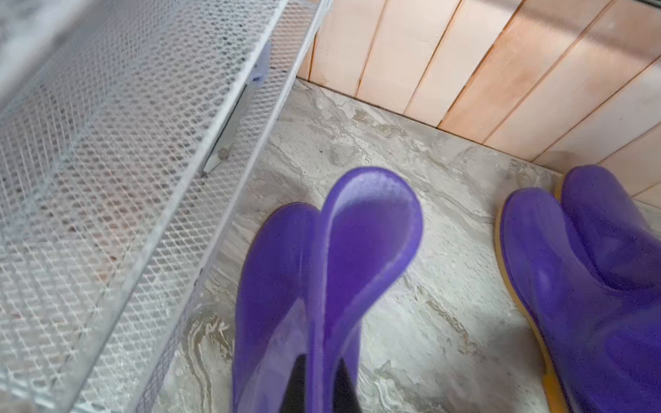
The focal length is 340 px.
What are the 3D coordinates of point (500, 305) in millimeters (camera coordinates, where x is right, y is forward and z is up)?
(174, 360, -93)

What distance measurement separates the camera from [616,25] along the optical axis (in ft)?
0.97

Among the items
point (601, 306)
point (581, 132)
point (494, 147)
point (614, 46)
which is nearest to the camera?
point (601, 306)

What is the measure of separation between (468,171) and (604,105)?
0.484 feet

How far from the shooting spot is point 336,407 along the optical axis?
76 mm

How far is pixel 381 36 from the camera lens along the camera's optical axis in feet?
1.19

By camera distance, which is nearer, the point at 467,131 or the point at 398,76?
the point at 398,76

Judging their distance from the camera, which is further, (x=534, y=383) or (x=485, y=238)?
(x=485, y=238)

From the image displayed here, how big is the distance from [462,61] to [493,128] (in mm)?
106

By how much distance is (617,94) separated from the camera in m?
0.35

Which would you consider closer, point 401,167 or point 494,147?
point 401,167

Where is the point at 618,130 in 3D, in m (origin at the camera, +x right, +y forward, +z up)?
(0.321, 0.382, 0.081)

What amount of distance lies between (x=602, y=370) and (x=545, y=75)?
257mm

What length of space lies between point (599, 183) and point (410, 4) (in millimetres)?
275

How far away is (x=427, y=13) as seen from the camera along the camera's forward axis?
32.7 cm

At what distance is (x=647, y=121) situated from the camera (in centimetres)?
36.3

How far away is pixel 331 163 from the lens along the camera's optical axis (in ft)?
1.27

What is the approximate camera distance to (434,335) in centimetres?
33.7

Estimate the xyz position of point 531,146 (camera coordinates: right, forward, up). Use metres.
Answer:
(0.257, 0.436, 0.073)

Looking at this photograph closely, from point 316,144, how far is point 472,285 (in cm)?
22.1

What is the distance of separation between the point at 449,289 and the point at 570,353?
0.10 meters

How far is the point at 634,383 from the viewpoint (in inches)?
9.61

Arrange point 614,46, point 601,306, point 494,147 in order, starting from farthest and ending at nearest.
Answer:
point 494,147, point 614,46, point 601,306
